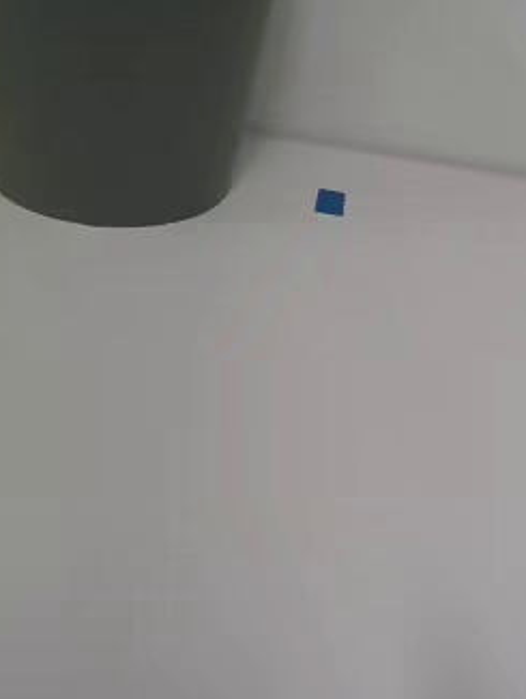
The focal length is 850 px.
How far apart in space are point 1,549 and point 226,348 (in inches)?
5.81

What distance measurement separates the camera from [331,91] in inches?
24.53

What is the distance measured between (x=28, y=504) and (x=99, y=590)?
0.046m

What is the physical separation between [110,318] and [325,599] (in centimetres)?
18.1

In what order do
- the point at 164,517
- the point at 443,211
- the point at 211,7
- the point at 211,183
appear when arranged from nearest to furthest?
the point at 164,517
the point at 211,7
the point at 211,183
the point at 443,211

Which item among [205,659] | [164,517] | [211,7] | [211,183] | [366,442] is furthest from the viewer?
[211,183]

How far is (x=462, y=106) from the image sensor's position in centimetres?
61.7

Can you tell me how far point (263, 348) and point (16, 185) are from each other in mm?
193

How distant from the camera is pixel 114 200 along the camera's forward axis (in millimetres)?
481

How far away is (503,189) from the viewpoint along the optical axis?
61.7 centimetres

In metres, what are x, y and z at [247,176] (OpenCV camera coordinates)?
(-0.010, -0.119, 0.573)

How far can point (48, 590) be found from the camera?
0.285 m

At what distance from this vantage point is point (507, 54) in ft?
1.933

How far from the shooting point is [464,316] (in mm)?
461

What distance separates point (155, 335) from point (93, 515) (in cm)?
11.5

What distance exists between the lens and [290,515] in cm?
32.5

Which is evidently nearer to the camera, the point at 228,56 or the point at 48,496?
the point at 48,496

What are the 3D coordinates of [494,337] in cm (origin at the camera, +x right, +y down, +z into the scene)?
(12.2, -0.7, 44.6)

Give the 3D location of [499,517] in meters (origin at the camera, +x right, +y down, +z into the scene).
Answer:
(0.092, 0.065, 0.338)

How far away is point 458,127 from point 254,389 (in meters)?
0.343

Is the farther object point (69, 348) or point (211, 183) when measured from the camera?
point (211, 183)

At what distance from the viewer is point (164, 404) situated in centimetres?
36.8

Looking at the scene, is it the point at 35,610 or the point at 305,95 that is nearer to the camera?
the point at 35,610
